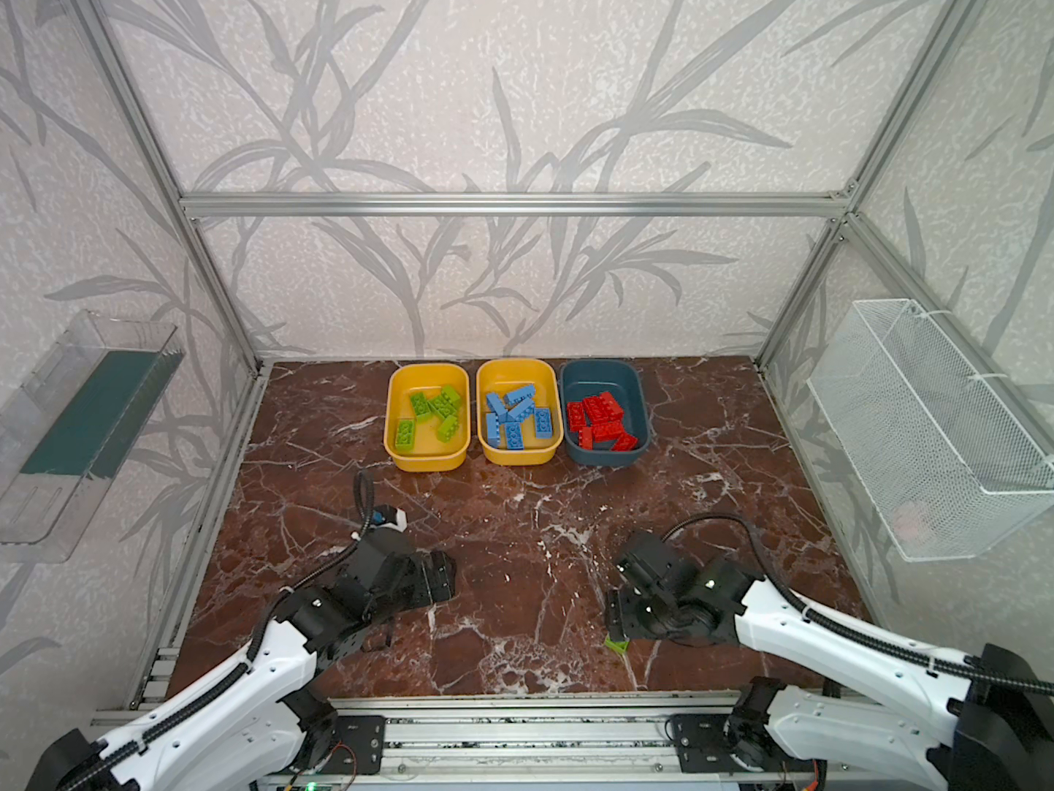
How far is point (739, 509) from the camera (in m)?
0.995
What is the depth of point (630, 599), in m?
0.742
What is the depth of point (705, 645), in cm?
84.0
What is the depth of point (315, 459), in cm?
106.6
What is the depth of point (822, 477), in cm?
108.4
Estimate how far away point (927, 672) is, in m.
0.448
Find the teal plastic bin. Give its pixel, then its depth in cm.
(630, 394), 113.7 cm
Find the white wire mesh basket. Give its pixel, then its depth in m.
(935, 458), 0.658 m
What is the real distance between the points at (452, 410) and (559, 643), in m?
0.491
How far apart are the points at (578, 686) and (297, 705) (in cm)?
40.0
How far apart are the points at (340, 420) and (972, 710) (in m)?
1.011
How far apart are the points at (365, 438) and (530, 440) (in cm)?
33.6
